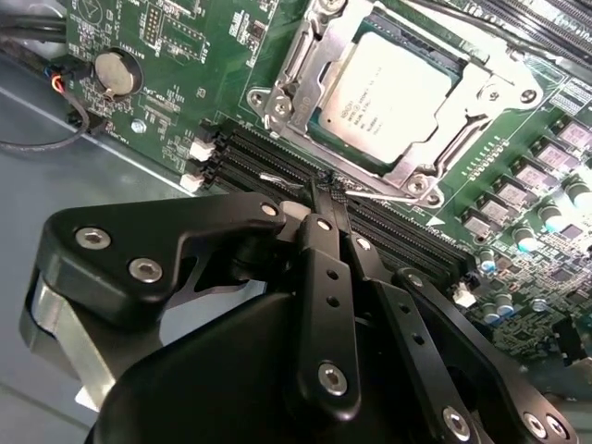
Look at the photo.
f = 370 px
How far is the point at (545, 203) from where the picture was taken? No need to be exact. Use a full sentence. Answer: The point at (545, 203) lies at roughly 0.16 metres from the camera.
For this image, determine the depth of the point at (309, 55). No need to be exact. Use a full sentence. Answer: The range from the camera to the point at (309, 55) is 0.14 metres.
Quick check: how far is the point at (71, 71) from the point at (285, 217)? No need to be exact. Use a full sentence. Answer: The distance separating the point at (71, 71) and the point at (285, 217) is roughly 0.13 metres.
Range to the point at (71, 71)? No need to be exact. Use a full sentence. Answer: The distance from the camera to the point at (71, 71) is 0.17 metres.
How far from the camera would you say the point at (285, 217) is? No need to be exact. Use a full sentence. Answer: In camera coordinates, the point at (285, 217) has a depth of 0.12 metres.
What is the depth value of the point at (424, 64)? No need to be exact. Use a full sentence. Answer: The image puts the point at (424, 64) at a depth of 0.13 metres.
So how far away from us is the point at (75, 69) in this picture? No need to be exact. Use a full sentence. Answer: The range from the camera to the point at (75, 69) is 0.17 metres.
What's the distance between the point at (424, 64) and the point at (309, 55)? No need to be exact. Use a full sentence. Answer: Measured in 3D, the distance from the point at (424, 64) to the point at (309, 55) is 0.04 metres.
